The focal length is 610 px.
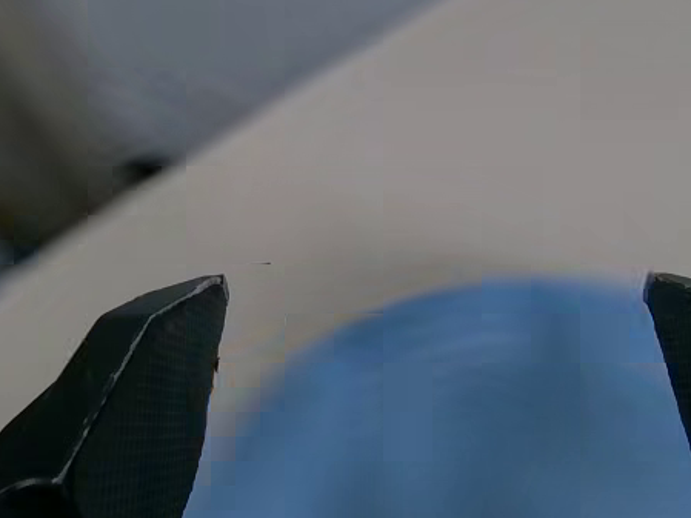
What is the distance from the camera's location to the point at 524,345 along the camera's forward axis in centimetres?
17.5

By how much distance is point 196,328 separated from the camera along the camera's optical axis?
3.53 inches

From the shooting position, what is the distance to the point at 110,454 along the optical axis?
0.065m

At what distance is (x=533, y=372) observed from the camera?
17.0 cm

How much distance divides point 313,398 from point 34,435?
0.111 m

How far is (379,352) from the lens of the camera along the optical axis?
17.8 cm

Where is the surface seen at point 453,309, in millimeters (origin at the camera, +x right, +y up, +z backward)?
(33, -16, -184)

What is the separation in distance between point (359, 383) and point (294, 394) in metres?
0.018

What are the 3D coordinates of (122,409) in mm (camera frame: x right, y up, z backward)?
(-24, -16, -67)

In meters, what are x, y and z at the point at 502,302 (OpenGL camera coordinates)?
(0.048, -0.013, -0.184)

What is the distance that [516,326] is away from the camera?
7.03 inches

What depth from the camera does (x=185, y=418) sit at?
85mm

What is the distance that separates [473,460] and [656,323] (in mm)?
75

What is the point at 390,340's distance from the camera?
0.180m

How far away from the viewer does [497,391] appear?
16.9cm
